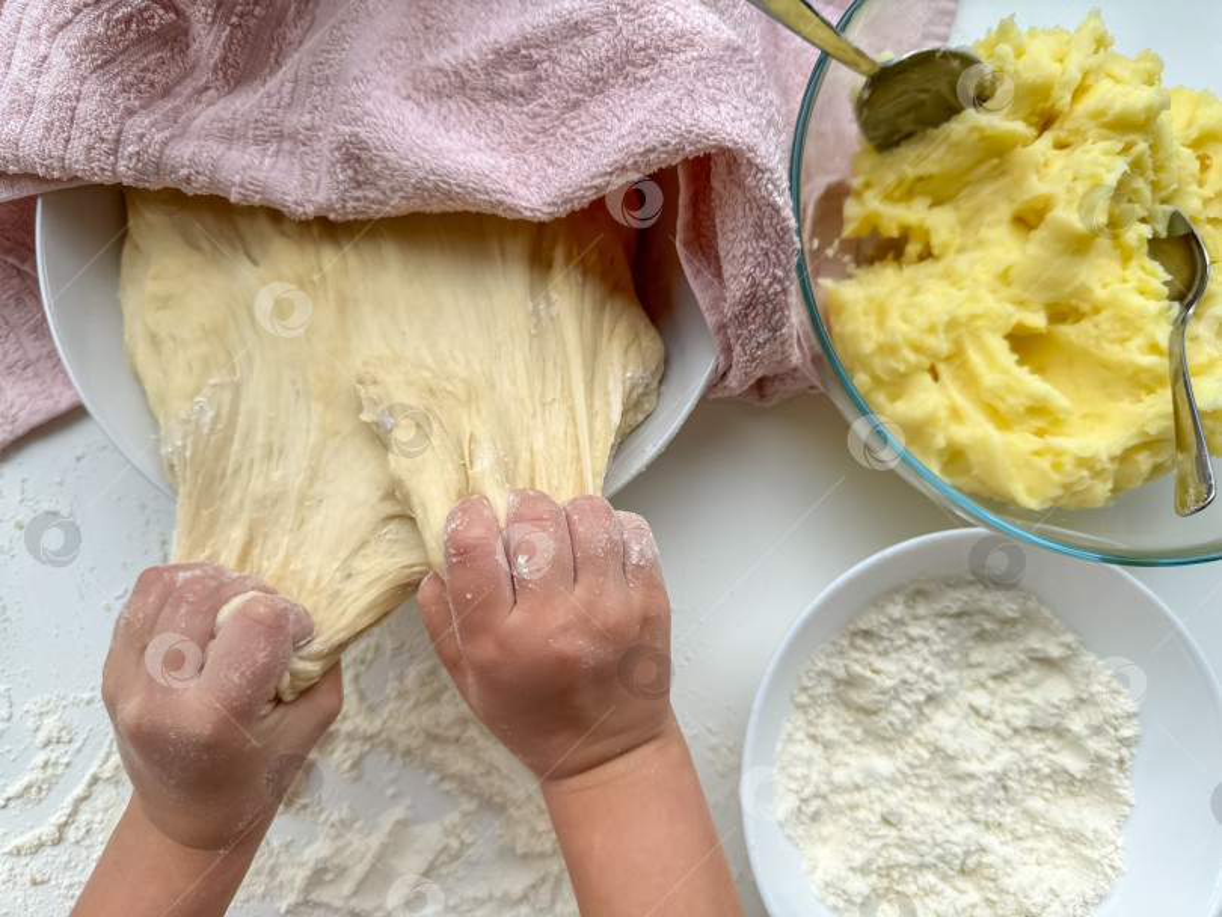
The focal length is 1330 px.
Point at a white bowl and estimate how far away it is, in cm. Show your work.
Position in the image: (121, 394)
Opposite edges: (49, 309), (712, 358)
Apparent size = √((712 - 49)² + (358 - 309)²) = 665 px
True size ≈ 24.8 cm
Depth = focal length × true size / apparent size = 1330 × 24.8 / 665 = 49.6 cm
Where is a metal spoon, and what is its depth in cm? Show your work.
Position in the image: (1188, 421)
Opposite edges: (1179, 213), (1191, 515)
Apparent size = √((1191 - 1179)² + (515 - 213)²) = 302 px
True size ≈ 10.7 cm
Depth = focal length × true size / apparent size = 1330 × 10.7 / 302 = 47.1 cm
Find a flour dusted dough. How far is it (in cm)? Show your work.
Position in the image: (374, 386)
Opposite edges: (157, 414), (660, 346)
Apparent size = √((660 - 157)² + (414 - 346)²) = 508 px
True size ≈ 18.4 cm
Depth = focal length × true size / apparent size = 1330 × 18.4 / 508 = 48.2 cm
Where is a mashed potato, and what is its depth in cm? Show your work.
Position in the image: (1040, 272)
Opposite edges: (990, 493), (1094, 14)
Apparent size = √((1094 - 990)² + (493 - 14)²) = 490 px
True size ≈ 17.7 cm
Depth = focal length × true size / apparent size = 1330 × 17.7 / 490 = 48.0 cm
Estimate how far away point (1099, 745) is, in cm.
53.4
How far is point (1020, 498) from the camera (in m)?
0.473
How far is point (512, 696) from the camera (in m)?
0.461
